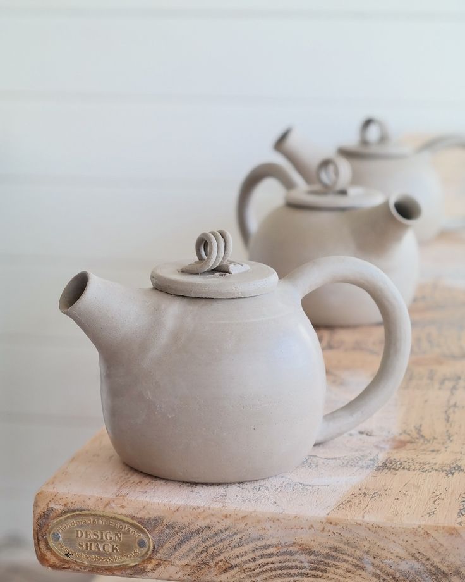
Input: For this image, determine the depth of the brass plaque. Answer in m. A rough figure will do.
Output: About 0.71 meters
Input: How far does the camera sit from the teapot spout at <97, 308>? Answer in m. A rough figure will do.
Output: About 0.71 meters
Input: Which one is less deep in the scene, the teapot handle at <391, 334> or the spot at <424, 371>?
Output: The teapot handle at <391, 334>
